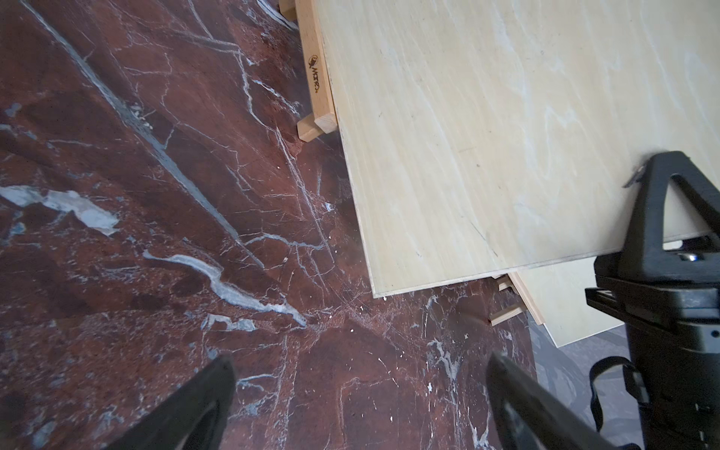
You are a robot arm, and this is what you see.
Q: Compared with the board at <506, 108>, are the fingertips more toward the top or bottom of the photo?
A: Bottom.
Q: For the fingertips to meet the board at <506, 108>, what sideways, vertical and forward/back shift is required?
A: 11.4 cm to the right / 7.4 cm up / 14.9 cm forward.
